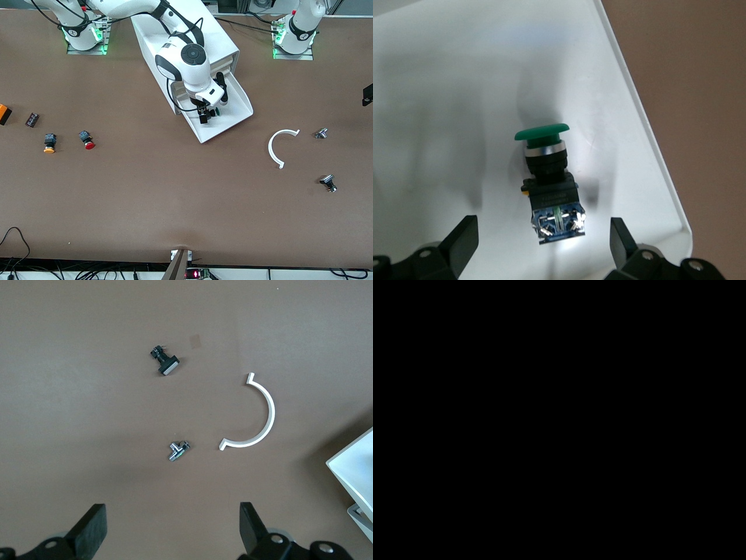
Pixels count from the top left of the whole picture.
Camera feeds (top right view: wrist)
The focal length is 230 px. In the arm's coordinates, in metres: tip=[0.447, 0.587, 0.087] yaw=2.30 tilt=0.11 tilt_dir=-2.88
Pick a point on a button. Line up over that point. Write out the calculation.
Button: pixel (546, 174)
Where the gripper would land: (546, 223)
Gap right in the image ≈ 0.002 m
Gap up in the image ≈ 0.036 m
Image right, in the arm's axes = (cos(yaw), sin(yaw)) = (cos(2.30), sin(2.30)) = (-0.666, 0.746)
Image up, in the arm's axes = (-sin(yaw), cos(yaw)) = (-0.746, -0.666)
Move = gap right × image right + gap up × image up = 0.002 × (-0.666, 0.746) + 0.036 × (-0.746, -0.666) = (-0.028, -0.022) m
Goal = tip + move = (0.447, 0.587) + (-0.028, -0.022) = (0.419, 0.565) m
Distance to move = √((-0.028)² + (-0.022)²) = 0.036 m
Already lined up (within 0.02 m)? 0.036 ≥ 0.02, so no
